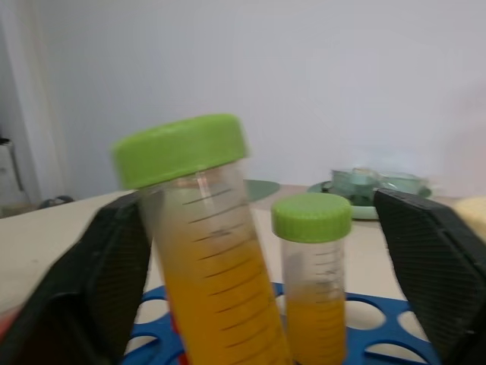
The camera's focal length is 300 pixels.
grip width for the green cap at (x=165, y=152) - 14 mm
real length of the green cap at (x=165, y=152) - 36 mm
